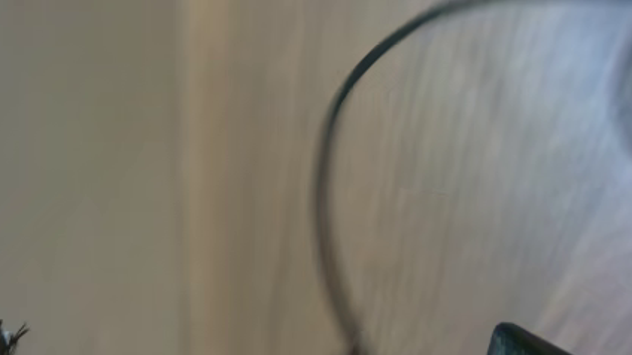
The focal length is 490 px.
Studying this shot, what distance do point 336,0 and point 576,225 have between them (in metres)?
0.199

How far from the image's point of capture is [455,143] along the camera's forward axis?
307mm

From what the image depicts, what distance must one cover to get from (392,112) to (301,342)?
0.267 metres

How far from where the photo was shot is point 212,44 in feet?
1.419

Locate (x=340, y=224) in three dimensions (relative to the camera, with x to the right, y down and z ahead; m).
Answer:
(0.018, 0.038, 0.396)

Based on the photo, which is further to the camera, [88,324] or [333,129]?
[88,324]

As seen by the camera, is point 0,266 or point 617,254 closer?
point 617,254

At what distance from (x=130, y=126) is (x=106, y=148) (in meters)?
0.032

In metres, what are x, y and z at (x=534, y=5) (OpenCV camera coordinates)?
(0.108, -0.086, 0.254)

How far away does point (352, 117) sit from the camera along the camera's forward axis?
35.3 cm

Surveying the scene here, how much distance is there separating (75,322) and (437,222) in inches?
16.29

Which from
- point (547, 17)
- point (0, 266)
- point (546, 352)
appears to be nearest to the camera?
point (546, 352)

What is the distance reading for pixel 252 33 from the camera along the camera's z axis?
0.394 meters

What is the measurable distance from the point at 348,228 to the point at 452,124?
12.7 centimetres

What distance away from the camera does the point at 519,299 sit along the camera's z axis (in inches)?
12.27

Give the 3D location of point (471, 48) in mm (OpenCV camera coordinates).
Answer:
(86, -72, 281)

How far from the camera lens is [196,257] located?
583mm

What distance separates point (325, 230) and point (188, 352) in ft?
1.310

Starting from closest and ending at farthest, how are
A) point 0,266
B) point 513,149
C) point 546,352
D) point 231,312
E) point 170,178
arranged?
point 546,352 → point 513,149 → point 0,266 → point 170,178 → point 231,312

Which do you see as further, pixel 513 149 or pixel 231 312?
pixel 231 312

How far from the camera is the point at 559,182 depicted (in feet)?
0.900

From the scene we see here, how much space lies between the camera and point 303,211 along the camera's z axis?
0.421 m

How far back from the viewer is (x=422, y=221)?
1.120ft
